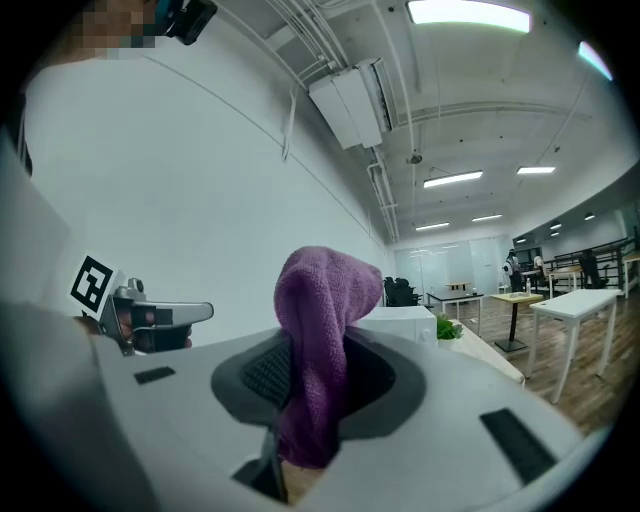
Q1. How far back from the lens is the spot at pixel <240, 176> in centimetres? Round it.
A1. 62 cm

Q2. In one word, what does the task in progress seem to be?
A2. Grasping

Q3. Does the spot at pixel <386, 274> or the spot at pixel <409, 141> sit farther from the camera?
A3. the spot at pixel <386, 274>

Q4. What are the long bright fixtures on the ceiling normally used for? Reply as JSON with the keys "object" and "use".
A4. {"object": "ceiling lights", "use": "lighting the room"}

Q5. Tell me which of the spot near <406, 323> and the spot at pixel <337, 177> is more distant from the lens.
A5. the spot at pixel <337, 177>

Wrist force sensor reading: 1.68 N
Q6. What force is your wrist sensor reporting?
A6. 1.68 N

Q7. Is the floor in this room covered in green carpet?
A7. No, it looks like brown wood.

